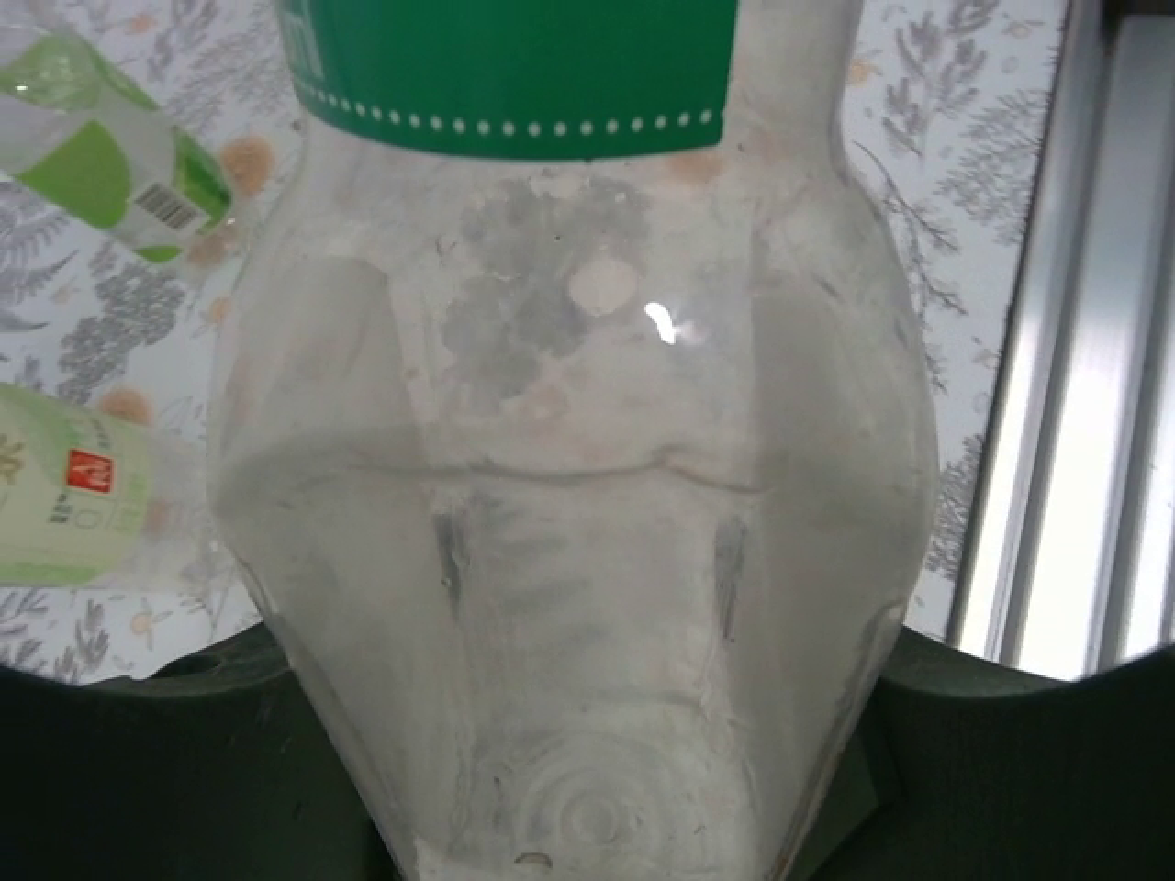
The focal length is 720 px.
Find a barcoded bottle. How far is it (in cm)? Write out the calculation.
Location: (111, 147)
Edges: (55, 202), (148, 96)
Apparent size = √((148 - 55)² + (202 - 96)²) = 141 px
True size ≈ 5.8 cm
Depth = focal length × true size / apparent size = 720 × 5.8 / 141 = 29.6 cm
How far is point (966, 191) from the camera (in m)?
0.285
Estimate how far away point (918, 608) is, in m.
0.251
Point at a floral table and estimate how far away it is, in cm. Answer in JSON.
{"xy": [955, 221], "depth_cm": 28.3}
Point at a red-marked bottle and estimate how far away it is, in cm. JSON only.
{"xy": [74, 505], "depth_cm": 22.3}
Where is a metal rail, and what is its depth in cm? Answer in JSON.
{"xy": [1084, 404], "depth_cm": 25.6}
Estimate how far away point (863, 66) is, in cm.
30.9
